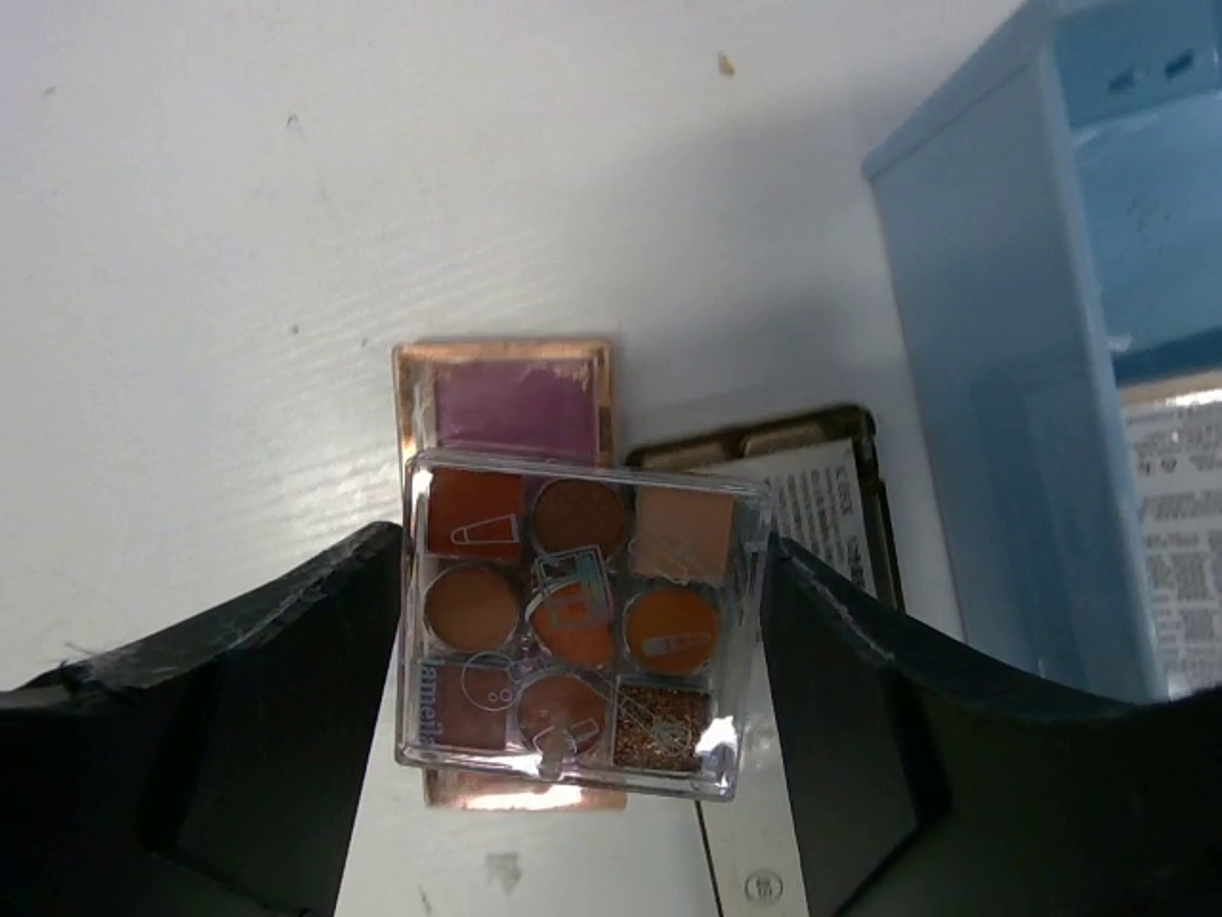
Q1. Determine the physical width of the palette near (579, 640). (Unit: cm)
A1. That'd be about 6 centimetres.

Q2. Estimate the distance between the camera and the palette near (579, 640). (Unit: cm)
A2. About 13 centimetres from the camera.

